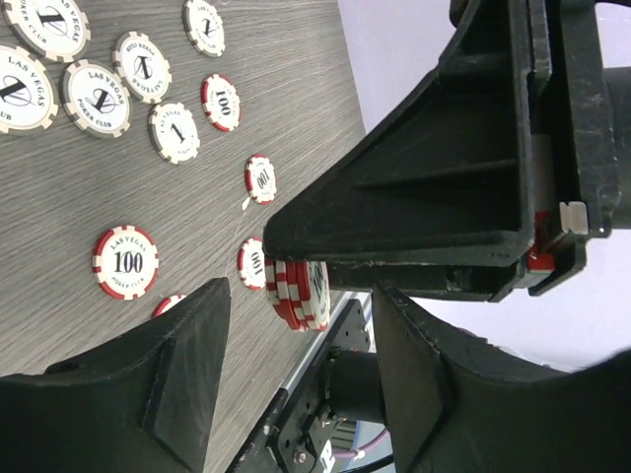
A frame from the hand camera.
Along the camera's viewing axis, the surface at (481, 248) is 11.8 centimetres out.
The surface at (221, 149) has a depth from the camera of 30.4 centimetres.
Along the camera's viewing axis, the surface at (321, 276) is 15.9 centimetres out.
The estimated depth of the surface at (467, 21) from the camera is 13.9 centimetres.
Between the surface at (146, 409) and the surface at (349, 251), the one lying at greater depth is the surface at (349, 251).
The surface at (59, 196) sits 19.8 centimetres from the camera.
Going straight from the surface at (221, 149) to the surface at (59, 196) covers 12.6 centimetres.
